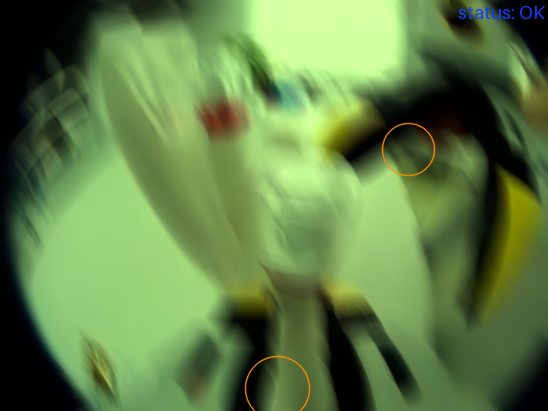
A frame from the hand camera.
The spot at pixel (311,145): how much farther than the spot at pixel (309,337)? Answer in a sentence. The spot at pixel (311,145) sits 9.7 in further back.
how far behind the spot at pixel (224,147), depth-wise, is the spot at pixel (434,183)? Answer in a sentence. The gap is 59.8 in.
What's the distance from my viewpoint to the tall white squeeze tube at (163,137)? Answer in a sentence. It's about 2.1 in away.
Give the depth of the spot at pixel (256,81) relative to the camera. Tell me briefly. 26.5 in from the camera.
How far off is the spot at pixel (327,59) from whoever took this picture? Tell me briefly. Looks like 56.5 in.
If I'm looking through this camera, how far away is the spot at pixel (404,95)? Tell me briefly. Estimated at 2.7 in.
